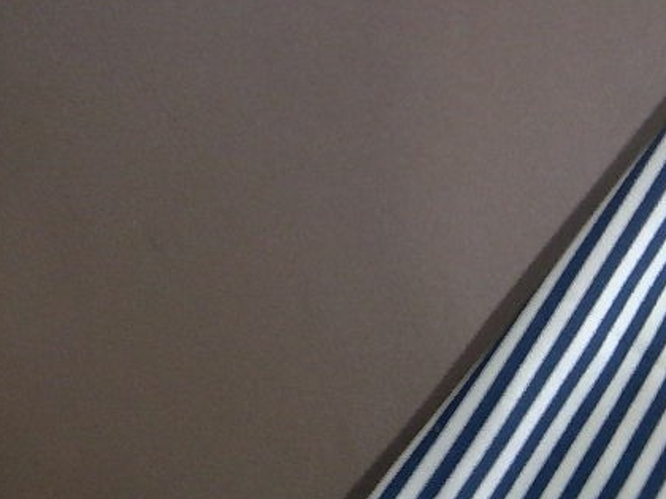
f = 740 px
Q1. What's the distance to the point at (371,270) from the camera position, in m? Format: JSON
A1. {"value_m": 0.169}

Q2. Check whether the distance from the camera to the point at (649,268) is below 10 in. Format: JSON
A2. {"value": true}

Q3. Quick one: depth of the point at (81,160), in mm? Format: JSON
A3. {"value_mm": 174}

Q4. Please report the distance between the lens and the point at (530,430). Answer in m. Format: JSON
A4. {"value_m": 0.159}

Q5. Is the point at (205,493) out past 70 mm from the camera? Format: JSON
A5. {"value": true}

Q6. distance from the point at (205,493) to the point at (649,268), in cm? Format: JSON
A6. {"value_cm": 11.0}

